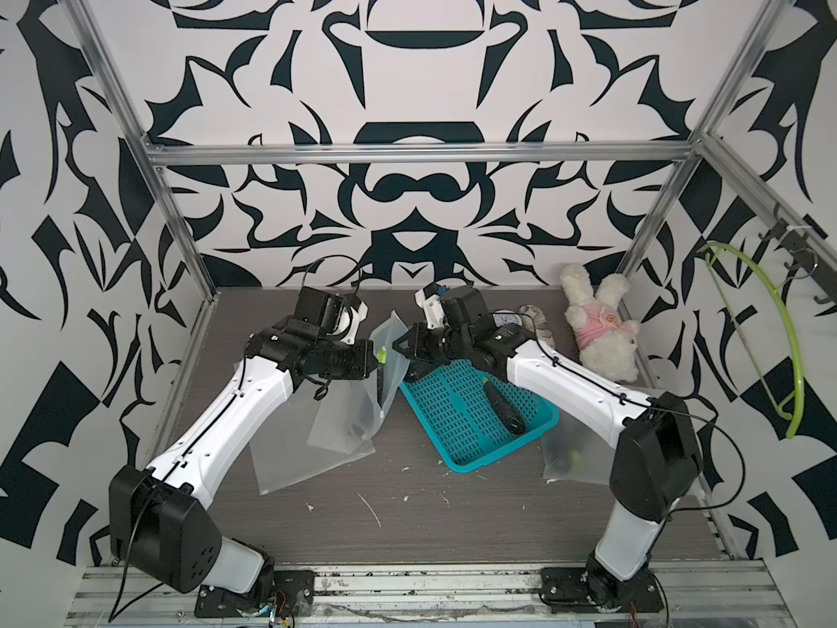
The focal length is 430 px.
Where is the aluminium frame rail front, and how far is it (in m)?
(743, 596), 0.764 m
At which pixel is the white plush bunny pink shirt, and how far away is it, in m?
(604, 336), 1.009 m
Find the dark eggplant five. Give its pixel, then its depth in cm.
(511, 416), 93.1 cm
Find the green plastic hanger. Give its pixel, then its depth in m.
(793, 408), 0.676 m
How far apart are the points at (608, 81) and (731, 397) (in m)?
0.672
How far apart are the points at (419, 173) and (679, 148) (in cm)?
56.8
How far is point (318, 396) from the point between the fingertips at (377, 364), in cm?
15.7
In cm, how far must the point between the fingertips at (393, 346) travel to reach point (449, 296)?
21.0
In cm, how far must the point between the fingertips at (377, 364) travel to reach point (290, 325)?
22.8
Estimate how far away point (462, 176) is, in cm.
100.5
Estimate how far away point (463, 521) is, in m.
0.836
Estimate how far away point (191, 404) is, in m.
0.988
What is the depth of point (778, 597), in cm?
75.7
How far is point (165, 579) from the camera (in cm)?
42.5
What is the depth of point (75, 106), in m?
0.771
